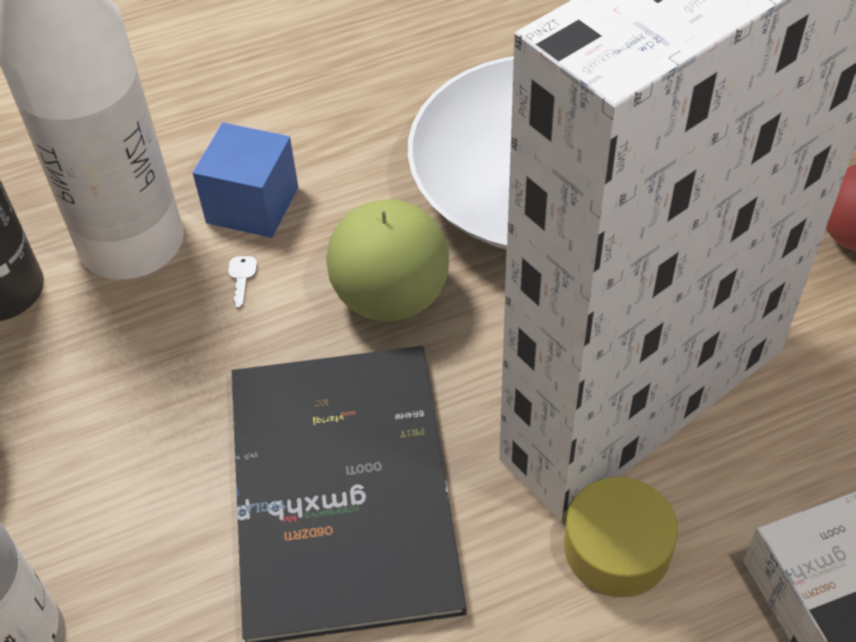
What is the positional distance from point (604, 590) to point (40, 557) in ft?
1.08

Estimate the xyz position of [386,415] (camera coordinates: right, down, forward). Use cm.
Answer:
(-2.6, 5.8, 73.4)

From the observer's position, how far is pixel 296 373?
755 millimetres

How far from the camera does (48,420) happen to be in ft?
2.47

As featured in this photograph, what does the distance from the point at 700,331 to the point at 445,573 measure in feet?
0.65

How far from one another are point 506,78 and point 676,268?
0.36 meters

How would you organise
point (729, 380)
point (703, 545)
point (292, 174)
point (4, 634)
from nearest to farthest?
point (4, 634), point (703, 545), point (729, 380), point (292, 174)

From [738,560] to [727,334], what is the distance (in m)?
0.13

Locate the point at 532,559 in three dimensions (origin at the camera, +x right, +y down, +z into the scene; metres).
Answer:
(0.061, 0.138, 0.684)

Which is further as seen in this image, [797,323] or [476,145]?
[476,145]

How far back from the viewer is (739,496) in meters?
0.70

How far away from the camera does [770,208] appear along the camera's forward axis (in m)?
0.60

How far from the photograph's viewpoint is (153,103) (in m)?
0.93

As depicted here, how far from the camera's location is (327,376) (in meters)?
0.75

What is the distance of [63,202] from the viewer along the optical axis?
768mm

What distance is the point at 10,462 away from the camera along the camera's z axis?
2.407 feet

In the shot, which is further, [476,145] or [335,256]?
[476,145]
